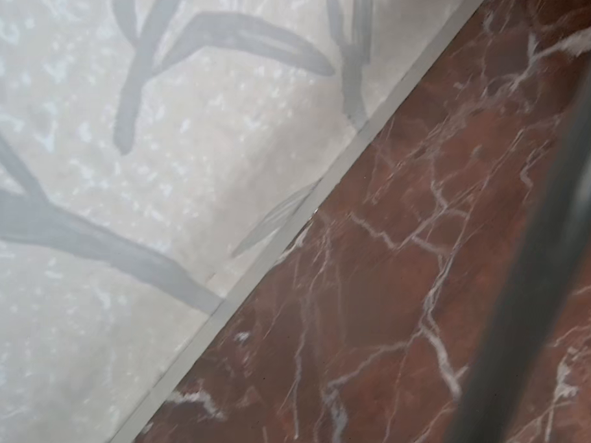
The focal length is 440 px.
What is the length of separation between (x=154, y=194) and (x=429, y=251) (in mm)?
198

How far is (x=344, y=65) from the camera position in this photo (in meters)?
0.376

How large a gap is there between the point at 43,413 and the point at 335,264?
0.243m

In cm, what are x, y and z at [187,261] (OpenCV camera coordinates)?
(-8.3, 3.2, 37.3)

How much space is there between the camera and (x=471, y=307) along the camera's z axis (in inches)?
10.02

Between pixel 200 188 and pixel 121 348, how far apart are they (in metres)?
0.137

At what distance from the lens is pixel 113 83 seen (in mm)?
299

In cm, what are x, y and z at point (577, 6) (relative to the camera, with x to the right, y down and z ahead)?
(21.8, -15.5, 31.4)

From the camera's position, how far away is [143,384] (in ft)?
1.307

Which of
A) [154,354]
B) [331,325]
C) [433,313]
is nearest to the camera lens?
[433,313]

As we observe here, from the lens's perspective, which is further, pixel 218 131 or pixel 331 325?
pixel 218 131

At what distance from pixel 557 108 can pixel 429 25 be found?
0.540 feet

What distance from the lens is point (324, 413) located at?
0.915 feet

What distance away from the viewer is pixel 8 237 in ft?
0.993

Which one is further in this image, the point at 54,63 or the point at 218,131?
the point at 218,131

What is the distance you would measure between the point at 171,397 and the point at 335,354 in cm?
14.7

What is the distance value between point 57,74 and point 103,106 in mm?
27

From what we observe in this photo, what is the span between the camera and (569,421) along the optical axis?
19.7cm

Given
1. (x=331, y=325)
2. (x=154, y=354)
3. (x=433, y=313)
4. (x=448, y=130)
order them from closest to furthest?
(x=433, y=313), (x=331, y=325), (x=448, y=130), (x=154, y=354)

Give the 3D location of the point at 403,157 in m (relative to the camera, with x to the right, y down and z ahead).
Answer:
(0.088, -0.046, 0.340)

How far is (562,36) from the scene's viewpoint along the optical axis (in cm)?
30.9

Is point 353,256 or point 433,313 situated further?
point 353,256

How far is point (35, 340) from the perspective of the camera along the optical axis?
336 millimetres
